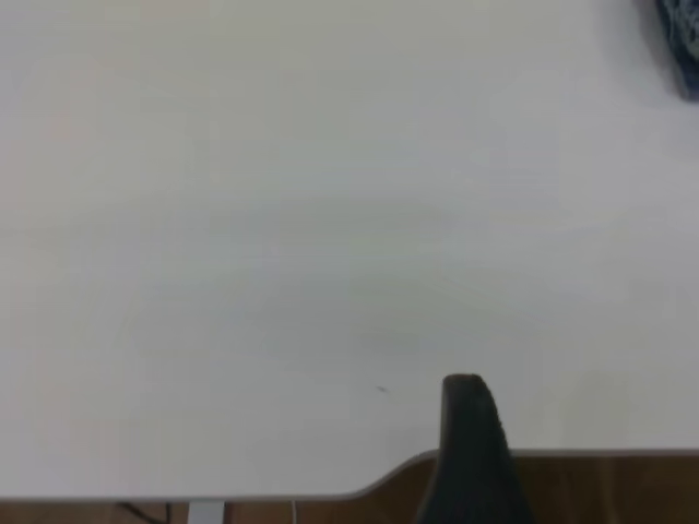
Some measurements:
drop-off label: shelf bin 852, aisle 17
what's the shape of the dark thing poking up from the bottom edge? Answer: tapered with a blunt, rounded tip
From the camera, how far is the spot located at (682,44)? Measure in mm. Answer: Around 504 mm.
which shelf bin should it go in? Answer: it should go in shelf bin 852.
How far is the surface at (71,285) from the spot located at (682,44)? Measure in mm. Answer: Around 465 mm.
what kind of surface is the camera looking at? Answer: it's a mostly bare, smooth white tabletop.
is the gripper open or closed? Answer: can't tell, since only one dark finger-like part is in view.
